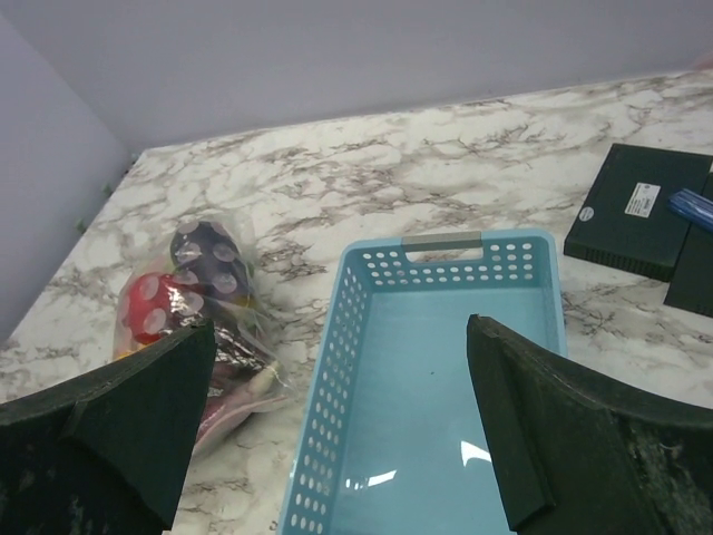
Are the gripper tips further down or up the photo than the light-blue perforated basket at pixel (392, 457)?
In the photo, the gripper tips appear further up.
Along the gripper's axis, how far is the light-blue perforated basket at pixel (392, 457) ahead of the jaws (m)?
About 0.048 m.
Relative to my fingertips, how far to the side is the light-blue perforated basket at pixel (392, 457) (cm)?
From here, 3.7 cm to the right.
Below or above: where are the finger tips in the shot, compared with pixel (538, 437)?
The finger tips appear above pixel (538, 437) in the shot.
